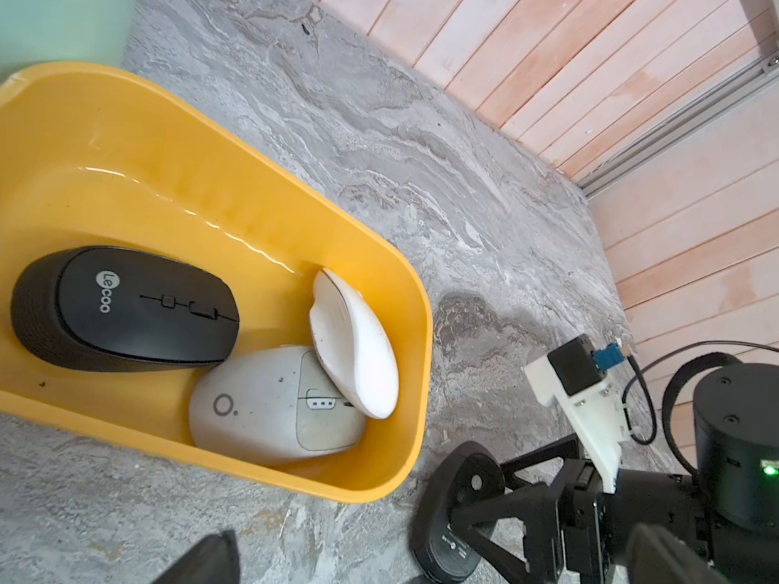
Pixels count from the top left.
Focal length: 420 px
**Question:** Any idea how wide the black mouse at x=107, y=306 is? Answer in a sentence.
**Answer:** It measures about 5.8 cm.

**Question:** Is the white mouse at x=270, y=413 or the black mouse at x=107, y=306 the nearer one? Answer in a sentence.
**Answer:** The black mouse is nearer.

